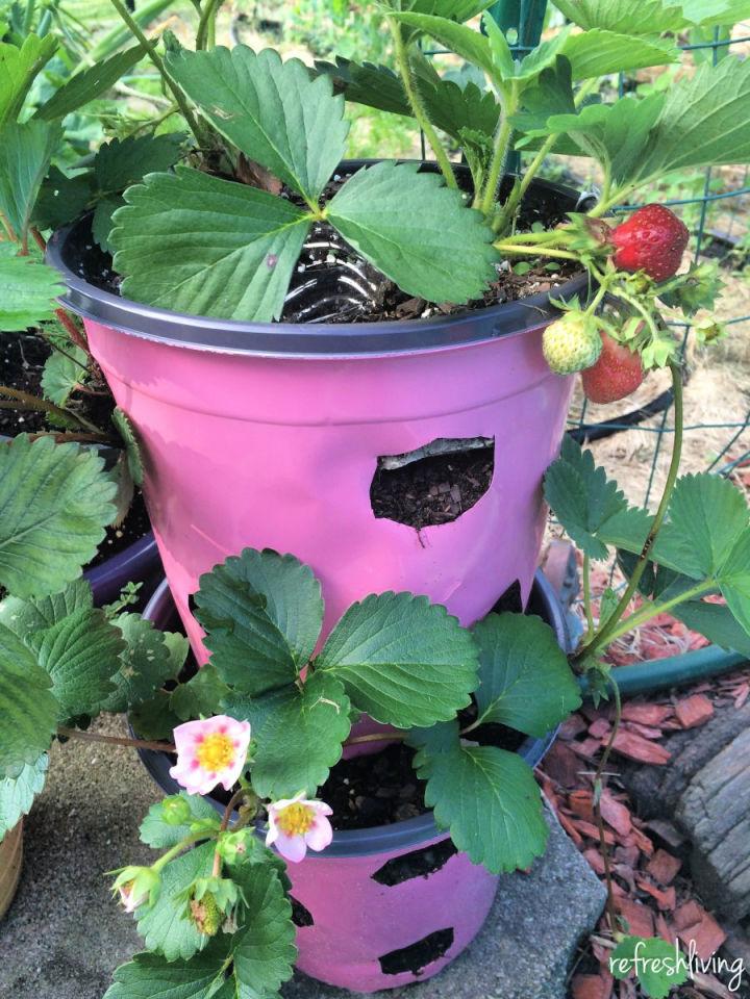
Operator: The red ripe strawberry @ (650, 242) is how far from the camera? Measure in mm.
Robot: Depth: 594 mm.
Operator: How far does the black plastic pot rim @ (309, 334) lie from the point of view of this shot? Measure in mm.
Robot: 568 mm from the camera.
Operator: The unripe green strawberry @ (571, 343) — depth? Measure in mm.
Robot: Depth: 584 mm.
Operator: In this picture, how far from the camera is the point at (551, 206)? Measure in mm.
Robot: Roughly 723 mm.
